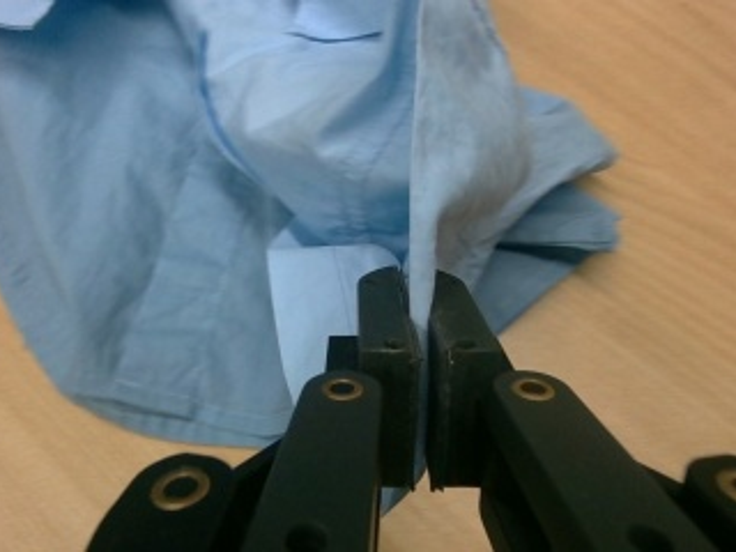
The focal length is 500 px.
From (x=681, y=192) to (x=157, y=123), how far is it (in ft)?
0.710

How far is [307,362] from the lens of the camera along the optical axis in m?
0.140

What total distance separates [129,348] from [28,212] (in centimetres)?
7.3

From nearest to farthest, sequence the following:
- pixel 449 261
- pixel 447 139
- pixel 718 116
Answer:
pixel 447 139
pixel 449 261
pixel 718 116

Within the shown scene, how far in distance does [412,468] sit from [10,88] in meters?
0.233

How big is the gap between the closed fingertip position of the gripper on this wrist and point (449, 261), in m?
0.029

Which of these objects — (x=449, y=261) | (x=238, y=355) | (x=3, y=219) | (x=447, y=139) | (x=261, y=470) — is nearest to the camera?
(x=261, y=470)

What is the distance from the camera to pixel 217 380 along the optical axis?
0.169 meters

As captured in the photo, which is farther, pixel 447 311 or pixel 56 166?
pixel 56 166

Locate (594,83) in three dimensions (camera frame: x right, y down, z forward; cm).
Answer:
(10.1, -8.5, 22.2)

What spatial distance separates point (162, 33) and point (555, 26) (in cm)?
18.1

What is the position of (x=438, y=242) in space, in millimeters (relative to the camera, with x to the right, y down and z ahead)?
(16, -7, 113)

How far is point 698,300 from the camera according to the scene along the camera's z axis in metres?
0.185

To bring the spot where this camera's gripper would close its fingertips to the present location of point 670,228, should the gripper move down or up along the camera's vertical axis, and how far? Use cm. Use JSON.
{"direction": "up", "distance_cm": 2.5}

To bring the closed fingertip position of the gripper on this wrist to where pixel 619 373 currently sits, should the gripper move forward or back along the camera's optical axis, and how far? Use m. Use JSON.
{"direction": "forward", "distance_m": 0.062}

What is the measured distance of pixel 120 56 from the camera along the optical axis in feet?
0.714

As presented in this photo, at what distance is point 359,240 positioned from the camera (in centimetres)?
14.5

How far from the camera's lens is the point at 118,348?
0.175 meters

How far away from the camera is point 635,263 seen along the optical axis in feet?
0.624

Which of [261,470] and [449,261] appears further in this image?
[449,261]

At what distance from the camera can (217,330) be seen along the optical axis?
0.176 metres

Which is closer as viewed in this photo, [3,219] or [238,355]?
[238,355]

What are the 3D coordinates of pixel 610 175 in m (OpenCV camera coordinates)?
(0.099, -0.041, 0.205)

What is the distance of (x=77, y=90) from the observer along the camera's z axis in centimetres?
21.2

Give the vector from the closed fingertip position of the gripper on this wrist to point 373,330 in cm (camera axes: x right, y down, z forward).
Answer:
(-0.7, 0.3, -2.9)

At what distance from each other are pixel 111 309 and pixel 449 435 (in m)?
0.147

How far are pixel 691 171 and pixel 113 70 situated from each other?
249 millimetres
